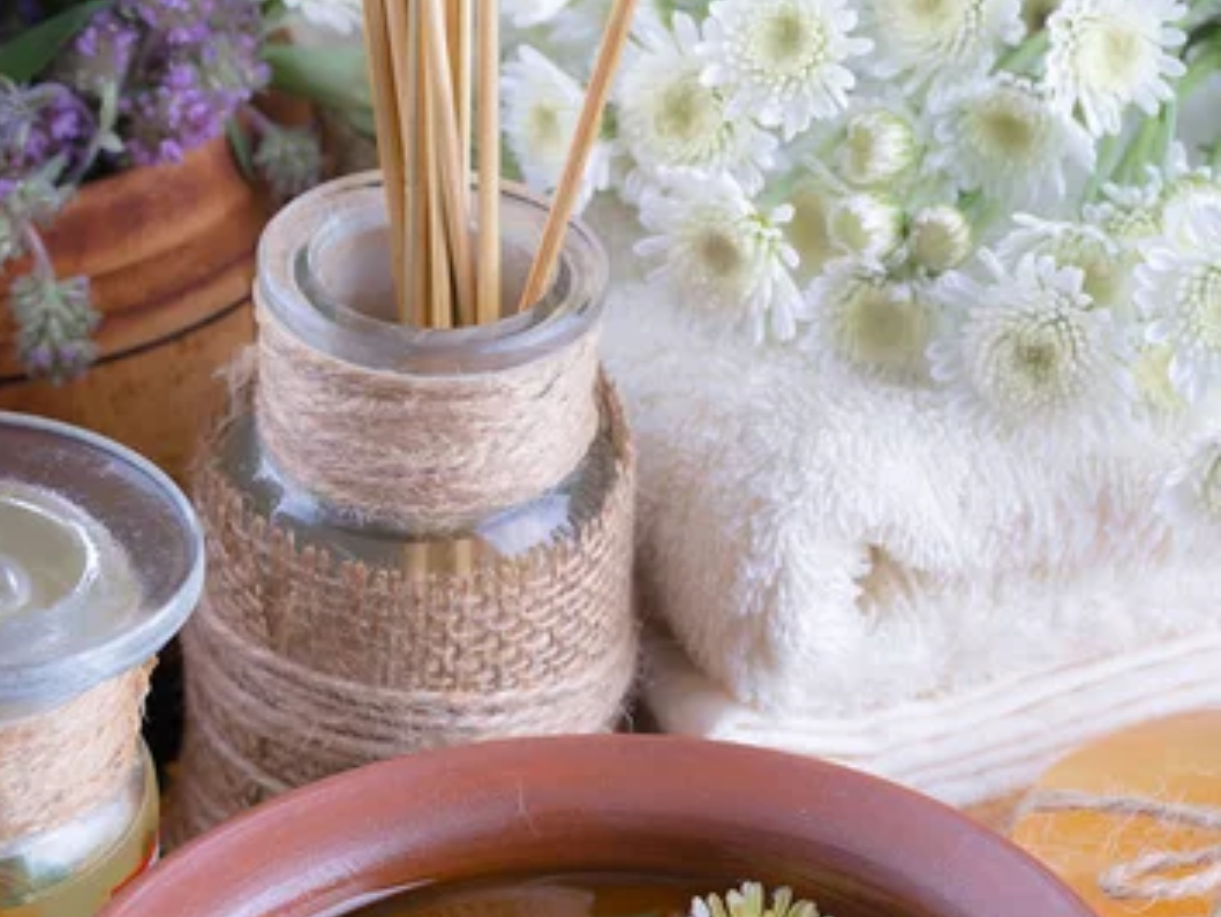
**Question:** Say how far the twine-wrapped jar near (x=402, y=520) is from pixel (x=472, y=846). Give it in cm. Number only.
**Answer:** 5.4

**Question:** Depth-wise, pixel (x=257, y=185) or the twine-wrapped jar near (x=402, y=520): which comes first?
**Answer:** twine-wrapped jar near (x=402, y=520)

**Question:** Depth of the brown clay bowl from the viewer in cm? Number only.
**Answer:** 51.5

**Question:** Kindly provide the distance between the brown clay bowl near (x=586, y=832) and pixel (x=1108, y=486). Give it in cm. Number only.
**Answer:** 11.2

**Question:** is pixel (x=472, y=846) further away than 100 cm from cam
Answer yes or no.
**Answer:** no

**Question:** Need depth of pixel (x=1108, y=486) from the camera. Give it in cm. Number only.
**Answer:** 58.5

**Question:** Give me the range from the camera to pixel (x=316, y=880). Give it in cm. Number only.
**Answer:** 50.7

